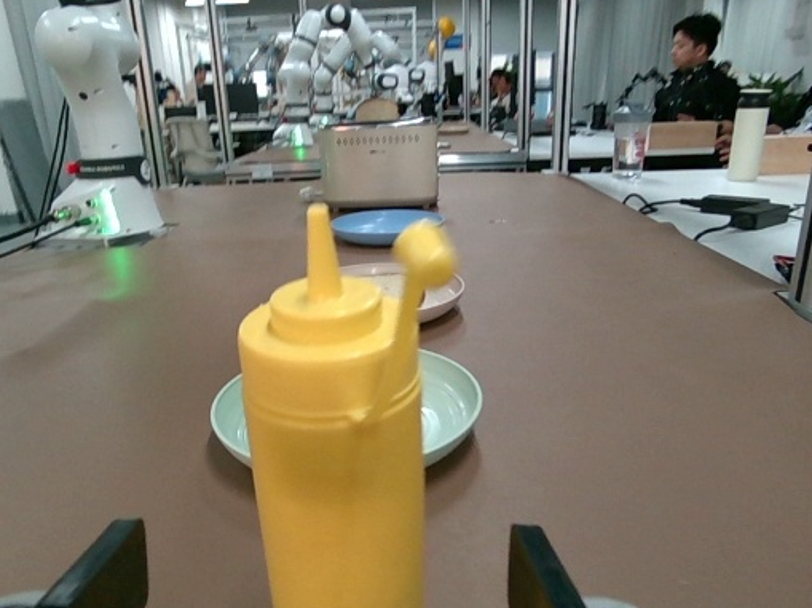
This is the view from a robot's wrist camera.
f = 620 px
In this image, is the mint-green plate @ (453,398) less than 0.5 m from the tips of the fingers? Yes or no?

yes

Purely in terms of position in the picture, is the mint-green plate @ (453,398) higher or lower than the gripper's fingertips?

higher

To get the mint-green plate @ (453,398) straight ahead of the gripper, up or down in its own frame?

down

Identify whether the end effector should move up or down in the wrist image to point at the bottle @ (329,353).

up

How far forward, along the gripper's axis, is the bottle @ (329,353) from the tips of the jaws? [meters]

roughly 0.025 m

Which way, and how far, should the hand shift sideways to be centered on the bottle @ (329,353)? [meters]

left: 0.002 m

